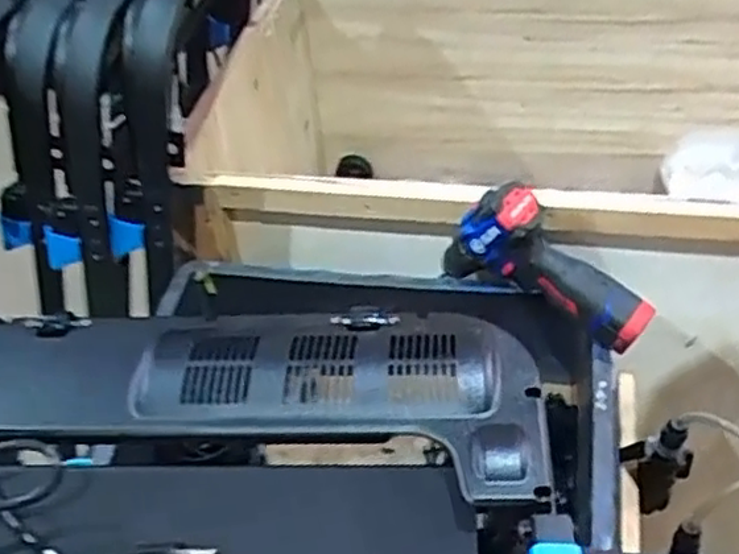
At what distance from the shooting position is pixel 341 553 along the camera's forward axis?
50.6 cm

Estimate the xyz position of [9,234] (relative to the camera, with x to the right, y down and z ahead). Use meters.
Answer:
(-0.383, -0.045, 0.917)

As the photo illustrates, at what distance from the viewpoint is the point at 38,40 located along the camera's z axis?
0.816 metres

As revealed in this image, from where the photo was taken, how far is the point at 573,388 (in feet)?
3.123

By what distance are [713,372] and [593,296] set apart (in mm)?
311

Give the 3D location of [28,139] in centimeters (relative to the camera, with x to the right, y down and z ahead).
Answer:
(-33.6, -13.5, 85.1)

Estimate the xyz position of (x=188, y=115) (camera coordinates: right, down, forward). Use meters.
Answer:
(-0.254, -0.226, 1.203)

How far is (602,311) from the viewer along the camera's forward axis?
78.3cm

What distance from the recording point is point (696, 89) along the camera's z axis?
1.389 meters

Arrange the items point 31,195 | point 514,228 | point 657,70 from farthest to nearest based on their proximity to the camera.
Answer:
point 657,70 → point 31,195 → point 514,228

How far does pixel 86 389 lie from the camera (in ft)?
1.995

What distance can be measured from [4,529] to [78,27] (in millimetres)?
455

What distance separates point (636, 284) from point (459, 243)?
22.6cm

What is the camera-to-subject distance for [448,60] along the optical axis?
4.835ft

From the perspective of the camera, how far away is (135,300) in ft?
3.111

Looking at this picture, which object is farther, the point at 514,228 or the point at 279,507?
the point at 514,228

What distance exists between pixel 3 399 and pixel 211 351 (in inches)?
6.04

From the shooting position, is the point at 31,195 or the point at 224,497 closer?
the point at 224,497

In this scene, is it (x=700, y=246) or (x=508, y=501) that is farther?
(x=700, y=246)

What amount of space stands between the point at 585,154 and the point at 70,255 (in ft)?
3.152

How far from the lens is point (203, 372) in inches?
22.68

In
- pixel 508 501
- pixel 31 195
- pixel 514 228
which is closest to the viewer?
pixel 508 501

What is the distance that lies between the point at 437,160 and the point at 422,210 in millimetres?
788
